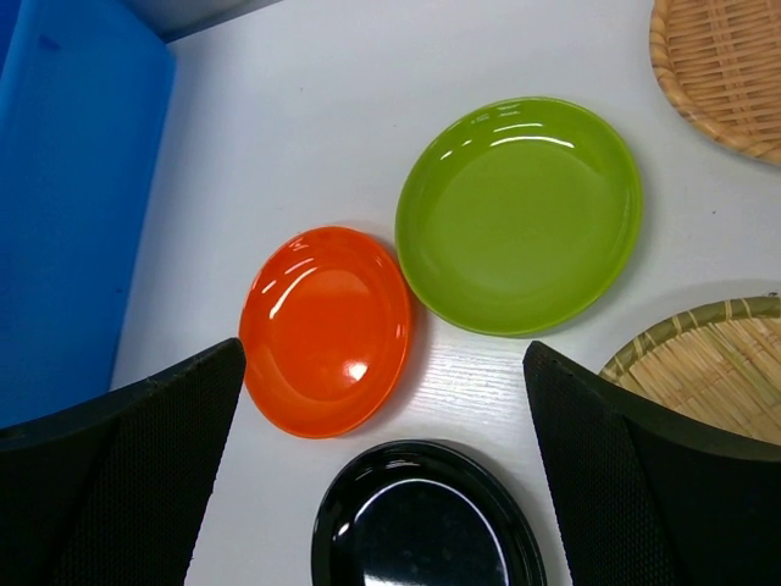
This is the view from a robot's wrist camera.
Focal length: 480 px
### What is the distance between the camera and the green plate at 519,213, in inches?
It's 11.8 inches away.

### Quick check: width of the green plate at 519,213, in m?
Close to 0.149 metres.

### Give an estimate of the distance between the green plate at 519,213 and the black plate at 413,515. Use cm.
Estimated: 19.7 centimetres.

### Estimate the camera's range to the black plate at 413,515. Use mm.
It's about 290 millimetres away.

